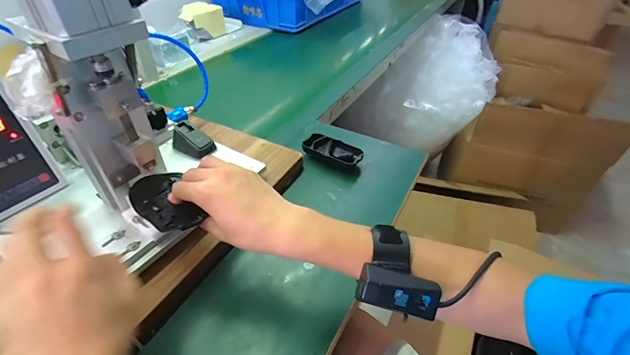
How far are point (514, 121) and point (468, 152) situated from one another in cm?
21.5

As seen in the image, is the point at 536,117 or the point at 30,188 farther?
the point at 536,117

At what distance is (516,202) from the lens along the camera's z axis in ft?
4.217

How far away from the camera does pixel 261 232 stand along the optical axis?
1.050 feet

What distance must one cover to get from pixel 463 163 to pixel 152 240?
1361 millimetres

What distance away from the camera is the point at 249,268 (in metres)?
0.423

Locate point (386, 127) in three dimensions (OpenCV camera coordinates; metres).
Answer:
(0.302, -0.212, 1.375)

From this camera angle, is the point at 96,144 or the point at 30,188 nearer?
the point at 96,144

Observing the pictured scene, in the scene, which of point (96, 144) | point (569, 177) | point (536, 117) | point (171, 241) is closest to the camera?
point (96, 144)

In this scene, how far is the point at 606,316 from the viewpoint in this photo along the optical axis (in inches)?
10.18

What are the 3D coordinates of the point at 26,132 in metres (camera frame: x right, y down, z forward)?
(-0.357, -0.056, 0.404)

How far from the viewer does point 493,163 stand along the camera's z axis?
4.576 feet

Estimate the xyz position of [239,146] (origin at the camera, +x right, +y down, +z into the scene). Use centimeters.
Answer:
(-13.8, -5.6, 59.3)

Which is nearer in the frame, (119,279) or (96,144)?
(119,279)

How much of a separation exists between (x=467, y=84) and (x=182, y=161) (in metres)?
1.151

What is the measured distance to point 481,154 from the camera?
1.381 m

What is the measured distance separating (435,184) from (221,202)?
1.150m

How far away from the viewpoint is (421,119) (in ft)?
4.207

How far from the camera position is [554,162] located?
4.366ft

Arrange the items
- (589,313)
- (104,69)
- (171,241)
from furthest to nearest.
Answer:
(171,241) → (104,69) → (589,313)

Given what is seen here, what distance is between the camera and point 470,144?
1359mm

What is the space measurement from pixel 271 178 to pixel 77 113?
0.270 m

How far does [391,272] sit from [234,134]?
42.1cm
